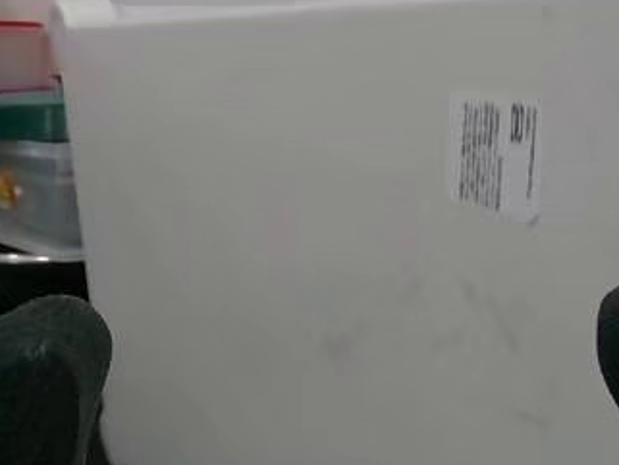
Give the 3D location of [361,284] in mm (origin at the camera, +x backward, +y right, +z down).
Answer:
(-236, 16, 16)

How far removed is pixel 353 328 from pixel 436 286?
44mm

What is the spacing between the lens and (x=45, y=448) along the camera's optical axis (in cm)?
7.5

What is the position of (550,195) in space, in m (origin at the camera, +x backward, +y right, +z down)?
(-0.171, 0.052, -0.008)

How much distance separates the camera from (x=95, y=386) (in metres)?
0.090

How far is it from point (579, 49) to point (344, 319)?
118 millimetres

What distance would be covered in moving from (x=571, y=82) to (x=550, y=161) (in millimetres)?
18

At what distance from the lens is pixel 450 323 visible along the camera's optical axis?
0.670ft

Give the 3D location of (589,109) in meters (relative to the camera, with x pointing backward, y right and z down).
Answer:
(-0.159, 0.057, -0.025)

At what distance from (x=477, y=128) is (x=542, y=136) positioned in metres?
0.019

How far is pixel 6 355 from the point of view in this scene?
0.078 m

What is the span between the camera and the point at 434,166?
200 mm

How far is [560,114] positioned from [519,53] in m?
0.017

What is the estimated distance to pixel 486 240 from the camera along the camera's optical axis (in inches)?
7.44

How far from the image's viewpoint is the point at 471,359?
20.0 cm

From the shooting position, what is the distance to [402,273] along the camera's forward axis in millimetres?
218

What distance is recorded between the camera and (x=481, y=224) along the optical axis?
18.9 centimetres

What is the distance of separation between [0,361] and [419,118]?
144 millimetres
